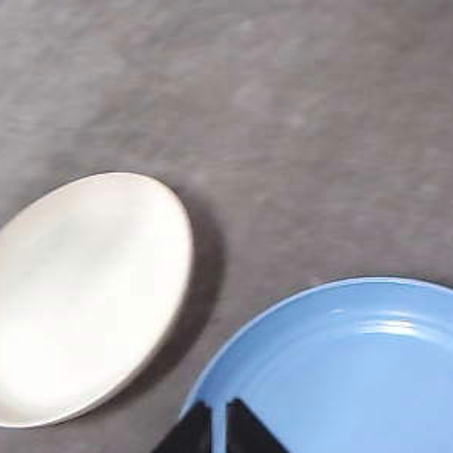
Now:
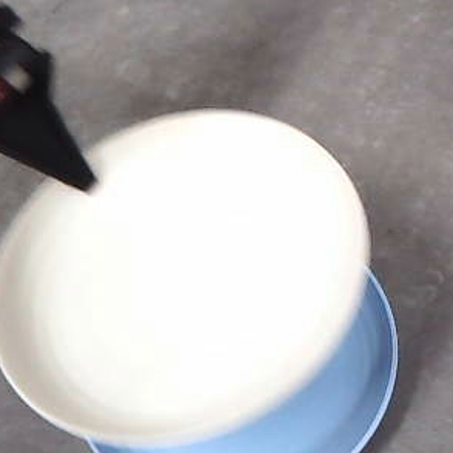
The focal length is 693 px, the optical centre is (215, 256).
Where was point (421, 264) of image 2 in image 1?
out of view
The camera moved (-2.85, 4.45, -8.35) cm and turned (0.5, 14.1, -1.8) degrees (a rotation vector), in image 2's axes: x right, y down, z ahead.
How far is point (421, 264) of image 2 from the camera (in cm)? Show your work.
Same point in image 1: out of view, so can't triangulate
Depth ≈ 45.5 cm
